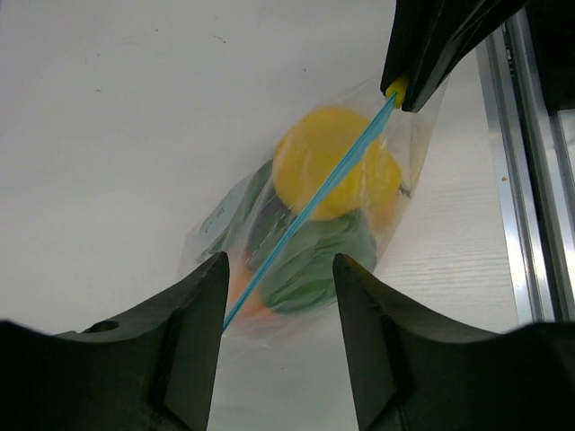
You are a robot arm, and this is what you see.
**Question:** I need to know which is nearer the camera, the spot at <25, 318> or the spot at <535, 110>.
**Answer:** spot at <535, 110>

**Question:** distance from the spot at <306, 90> to the spot at <25, 318>, in millimeters? No need to be exact.
**Answer:** 428

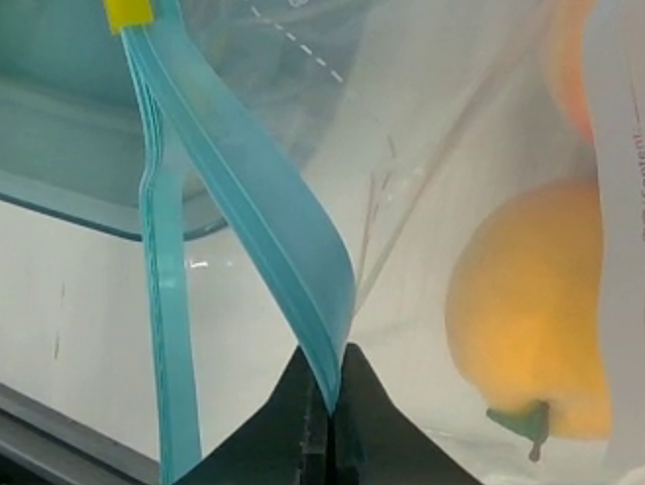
**Question:** I need to know which is nearer the camera, the spot at <291, 409> or the spot at <361, 105>.
**Answer:** spot at <291, 409>

**Question:** distance from the spot at <291, 409> to the spot at <40, 26>, in millimeters? No need to be exact.
**Answer:** 365

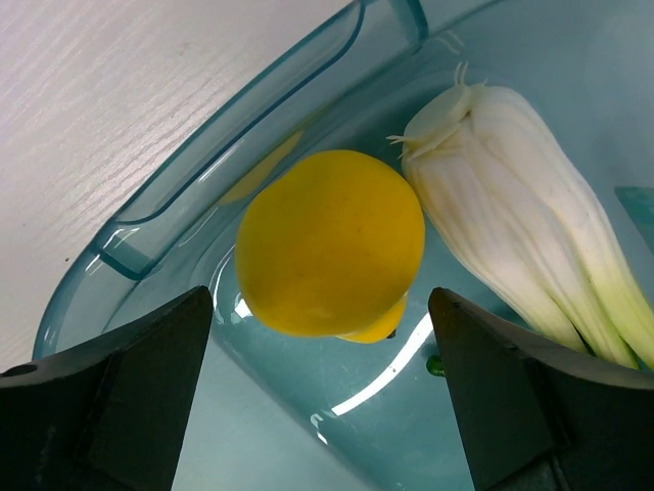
**Question:** I need to know which is nearer the camera, the spot at <162, 107> or the spot at <513, 174>.
**Answer:** spot at <513, 174>

**Question:** distance from the spot at <205, 60> to the spot at <127, 401>, in millimeters? No need to be exact.
**Answer:** 141

